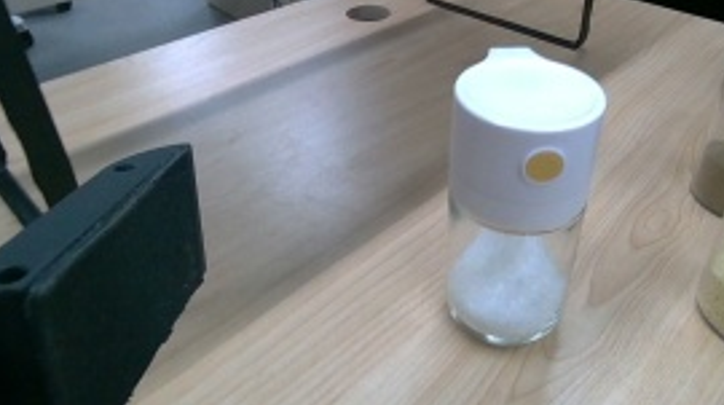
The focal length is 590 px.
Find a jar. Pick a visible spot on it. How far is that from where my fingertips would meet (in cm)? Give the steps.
Where the fingertips would meet: at (457, 168), depth ≈ 11.4 cm
Jar: at (526, 116), depth ≈ 23.4 cm
Ahead = object depth - fingertip depth = 23.4 - 11.4 = 12.0 cm
Right of the fingertips ≈ 3.8 cm
Down from the fingertips ≈ -1.3 cm
Distance = sqrt(ahead^2 + right^2 + down^2) = sqrt(12.0^2 + 3.8^2 + (-1.3)^2) = 12.7 cm
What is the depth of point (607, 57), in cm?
60.6
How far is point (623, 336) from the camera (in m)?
0.310
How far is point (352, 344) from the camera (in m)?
0.306
